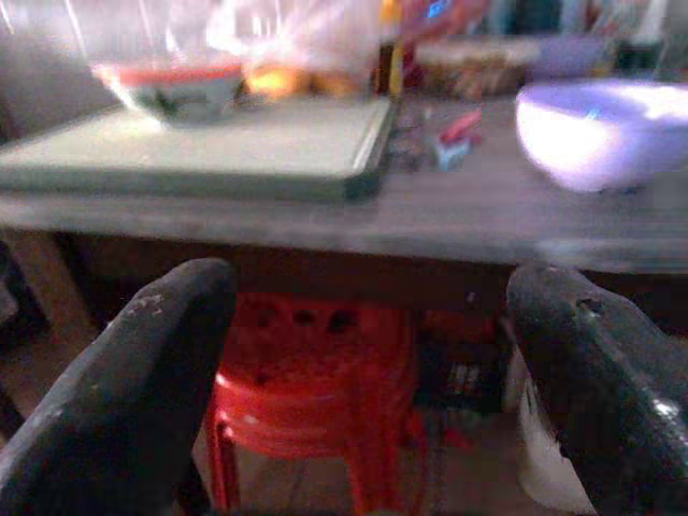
Check whether the distance from the camera to the point at column 157, row 227 exceeds 20cm. Format: JSON
Answer:
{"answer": true}
Check whether the distance from the camera to the point at column 190, row 77 exceeds 100cm. Format: JSON
Answer:
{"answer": false}
Check whether the distance from the camera to the point at column 134, row 230 exceeds 20cm. Format: JSON
Answer:
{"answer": true}
